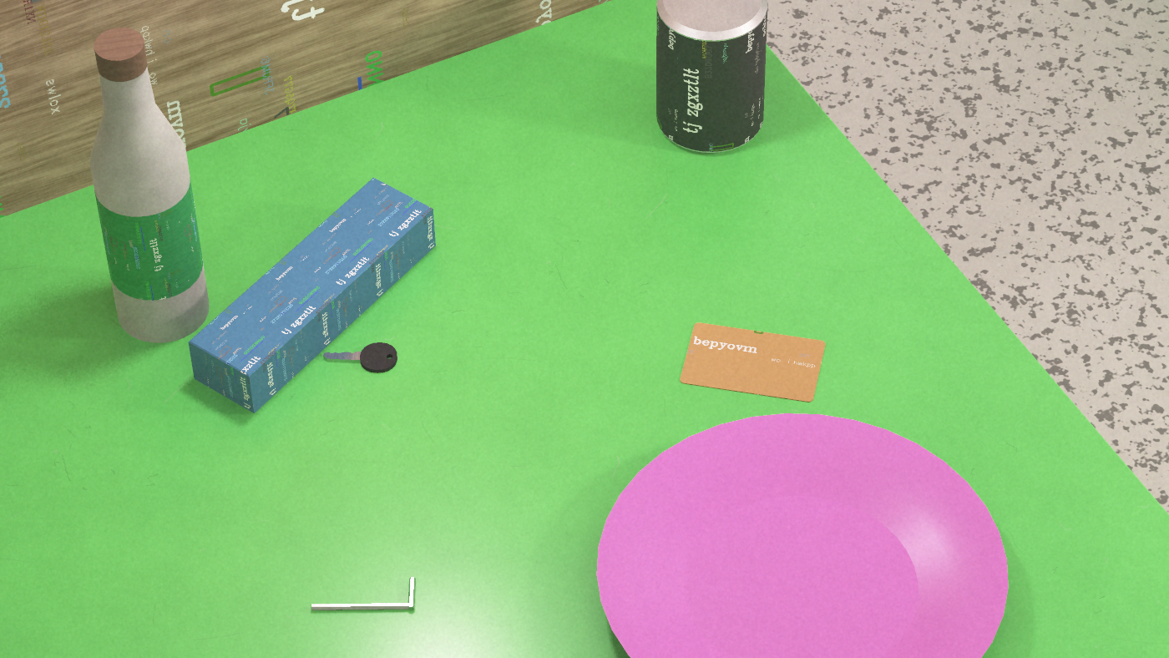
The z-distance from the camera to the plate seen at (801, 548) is 186 centimeters.
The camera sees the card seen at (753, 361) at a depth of 197 centimeters.
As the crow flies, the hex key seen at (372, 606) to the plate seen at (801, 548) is 26 centimeters.
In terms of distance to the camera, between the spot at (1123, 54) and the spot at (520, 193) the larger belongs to the spot at (1123, 54).
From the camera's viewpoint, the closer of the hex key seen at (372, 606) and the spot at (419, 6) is the hex key seen at (372, 606).
